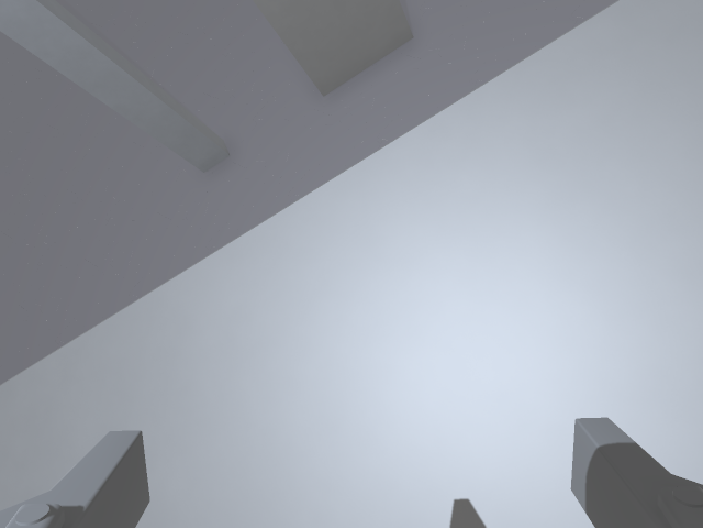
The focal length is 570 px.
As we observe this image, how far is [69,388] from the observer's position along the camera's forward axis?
449mm

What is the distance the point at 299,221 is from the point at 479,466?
204 mm

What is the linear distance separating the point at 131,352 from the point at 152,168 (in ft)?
4.652

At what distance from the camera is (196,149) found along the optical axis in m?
1.561

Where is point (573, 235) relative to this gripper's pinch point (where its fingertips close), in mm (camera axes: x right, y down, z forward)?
(134, -58, 230)

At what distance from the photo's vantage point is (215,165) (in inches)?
65.30

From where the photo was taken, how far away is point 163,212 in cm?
168.0

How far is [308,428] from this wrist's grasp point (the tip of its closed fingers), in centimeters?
26.7

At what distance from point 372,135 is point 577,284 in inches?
48.00

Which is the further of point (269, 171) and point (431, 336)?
point (269, 171)

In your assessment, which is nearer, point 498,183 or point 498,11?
point 498,183

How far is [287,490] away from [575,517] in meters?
0.173

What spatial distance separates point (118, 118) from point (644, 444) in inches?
73.65

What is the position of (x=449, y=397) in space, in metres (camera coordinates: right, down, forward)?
(0.060, 0.081, 0.349)

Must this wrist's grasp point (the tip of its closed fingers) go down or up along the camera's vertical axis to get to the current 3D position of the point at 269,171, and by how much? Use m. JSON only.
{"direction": "up", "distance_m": 0.299}

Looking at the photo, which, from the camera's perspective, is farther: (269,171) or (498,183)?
(269,171)

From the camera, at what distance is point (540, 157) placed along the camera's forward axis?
1.206ft

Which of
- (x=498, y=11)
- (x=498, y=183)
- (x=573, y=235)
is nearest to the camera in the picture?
(x=573, y=235)

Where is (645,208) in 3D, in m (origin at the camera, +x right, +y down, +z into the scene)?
(0.174, -0.033, 0.339)

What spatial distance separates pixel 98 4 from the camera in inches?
79.42

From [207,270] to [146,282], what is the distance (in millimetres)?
1295

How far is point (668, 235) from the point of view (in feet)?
1.084

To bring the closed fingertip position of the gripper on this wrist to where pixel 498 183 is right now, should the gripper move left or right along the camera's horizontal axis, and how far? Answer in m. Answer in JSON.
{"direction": "right", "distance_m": 0.094}

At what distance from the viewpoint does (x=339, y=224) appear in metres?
0.405

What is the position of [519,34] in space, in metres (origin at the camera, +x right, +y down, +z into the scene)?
(0.421, -0.575, 1.437)

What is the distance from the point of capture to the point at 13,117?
6.623 ft

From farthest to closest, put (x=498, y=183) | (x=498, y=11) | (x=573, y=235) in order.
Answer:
(x=498, y=11)
(x=498, y=183)
(x=573, y=235)
